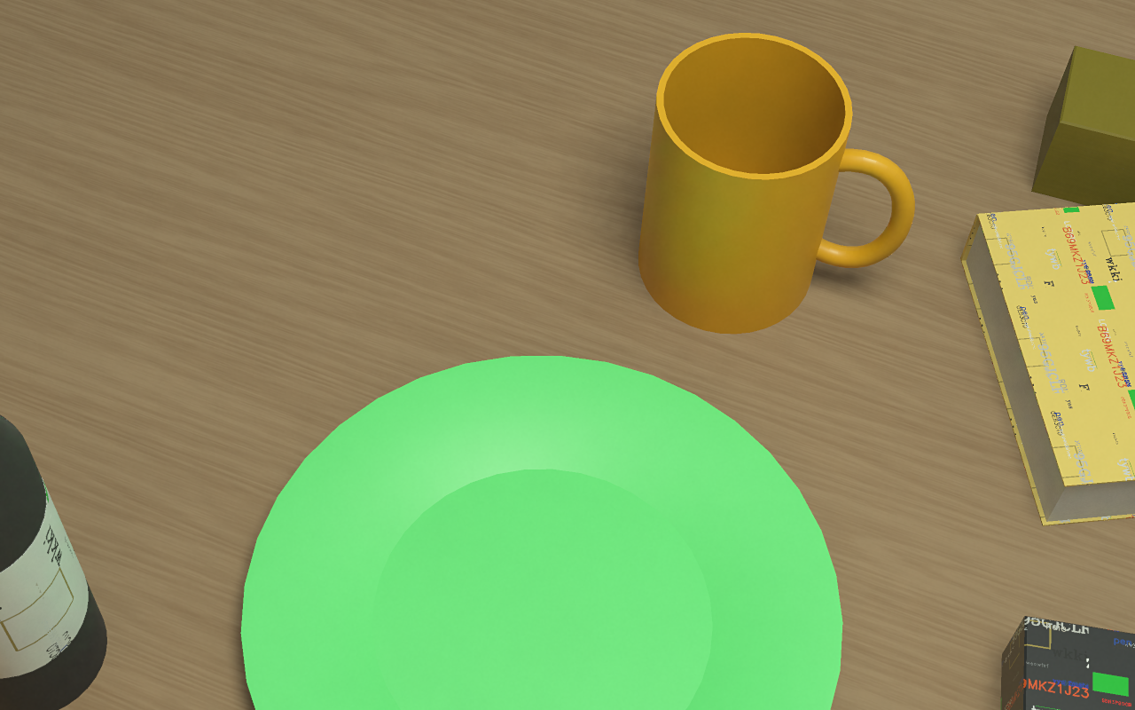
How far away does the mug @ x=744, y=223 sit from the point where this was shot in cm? 72.7 centimeters from the camera.
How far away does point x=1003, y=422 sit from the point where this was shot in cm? 77.3 centimeters from the camera.
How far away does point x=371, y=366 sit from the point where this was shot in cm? 77.7 centimeters from the camera.
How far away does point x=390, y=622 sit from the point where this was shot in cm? 70.3 centimeters from the camera.
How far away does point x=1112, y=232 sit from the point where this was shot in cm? 79.1 centimeters from the camera.
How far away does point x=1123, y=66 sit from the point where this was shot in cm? 82.7 centimeters from the camera.
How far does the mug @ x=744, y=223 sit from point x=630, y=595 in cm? They're about 16.4 centimeters apart.
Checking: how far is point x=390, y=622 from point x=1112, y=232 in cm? The distance is about 37.5 centimeters.
